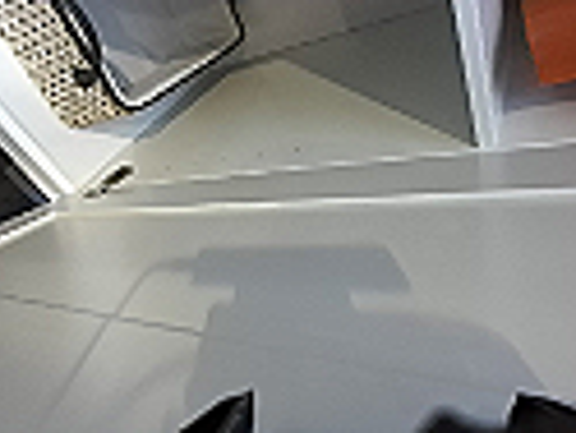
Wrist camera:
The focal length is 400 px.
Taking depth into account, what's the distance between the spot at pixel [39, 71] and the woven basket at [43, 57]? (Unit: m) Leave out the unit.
0.030

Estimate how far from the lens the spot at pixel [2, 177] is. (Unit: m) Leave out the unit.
0.764

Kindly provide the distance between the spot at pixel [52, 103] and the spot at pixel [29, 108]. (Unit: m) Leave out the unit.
0.039

